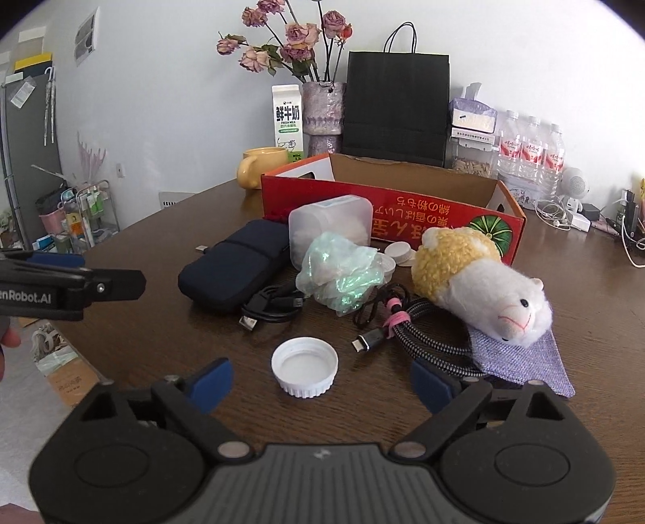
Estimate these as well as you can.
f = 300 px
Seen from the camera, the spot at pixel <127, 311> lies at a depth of 243 millimetres.
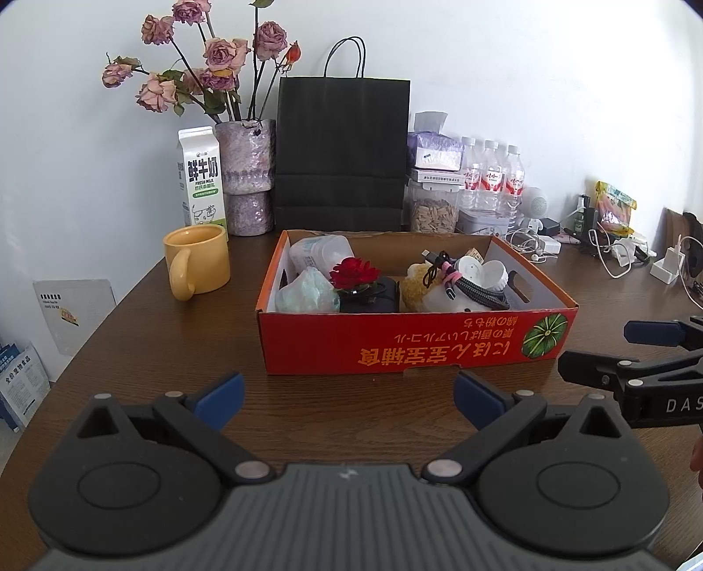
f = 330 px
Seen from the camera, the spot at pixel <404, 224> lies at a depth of 678 millimetres.
